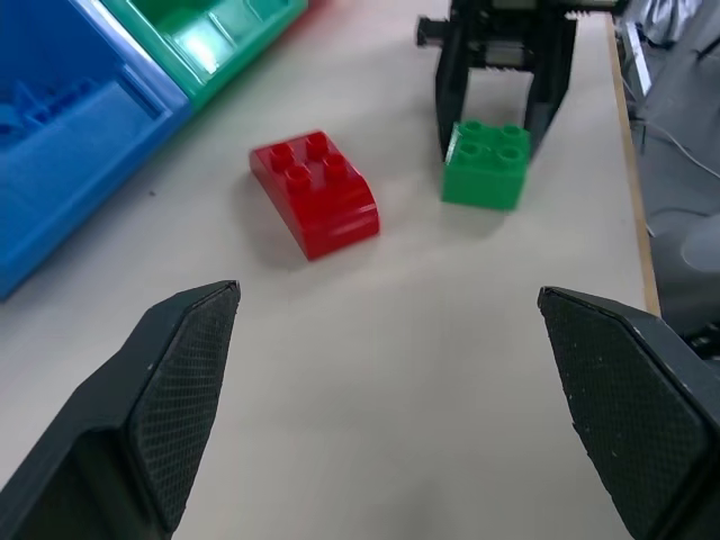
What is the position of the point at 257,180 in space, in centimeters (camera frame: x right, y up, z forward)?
(-4.7, 4.2, 20.3)

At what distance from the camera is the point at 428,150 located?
21.2cm

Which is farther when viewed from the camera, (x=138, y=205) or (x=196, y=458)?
(x=138, y=205)

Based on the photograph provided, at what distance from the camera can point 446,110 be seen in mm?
204

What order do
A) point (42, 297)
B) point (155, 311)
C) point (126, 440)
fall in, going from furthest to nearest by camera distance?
point (42, 297), point (155, 311), point (126, 440)

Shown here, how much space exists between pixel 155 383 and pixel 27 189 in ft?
0.39

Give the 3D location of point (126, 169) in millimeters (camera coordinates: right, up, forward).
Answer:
(-86, 38, 164)

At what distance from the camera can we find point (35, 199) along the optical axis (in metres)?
0.14

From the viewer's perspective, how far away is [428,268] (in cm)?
17.0

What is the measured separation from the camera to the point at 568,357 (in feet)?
0.29

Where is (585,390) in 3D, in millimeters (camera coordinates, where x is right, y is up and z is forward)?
(43, -22, 83)

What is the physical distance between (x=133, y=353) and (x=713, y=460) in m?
0.08

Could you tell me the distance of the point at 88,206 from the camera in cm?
15.3

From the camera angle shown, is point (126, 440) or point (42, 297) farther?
point (42, 297)

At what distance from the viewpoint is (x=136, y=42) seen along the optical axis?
0.17 metres

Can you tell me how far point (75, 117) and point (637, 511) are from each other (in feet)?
0.62

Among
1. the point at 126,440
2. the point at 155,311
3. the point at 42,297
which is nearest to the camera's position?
the point at 126,440

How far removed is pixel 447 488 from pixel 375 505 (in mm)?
19

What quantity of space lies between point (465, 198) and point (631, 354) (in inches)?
4.97

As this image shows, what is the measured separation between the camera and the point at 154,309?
7.7 centimetres

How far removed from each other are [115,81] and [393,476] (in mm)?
171

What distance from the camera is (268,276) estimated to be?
0.556ft

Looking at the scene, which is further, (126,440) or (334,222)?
(334,222)
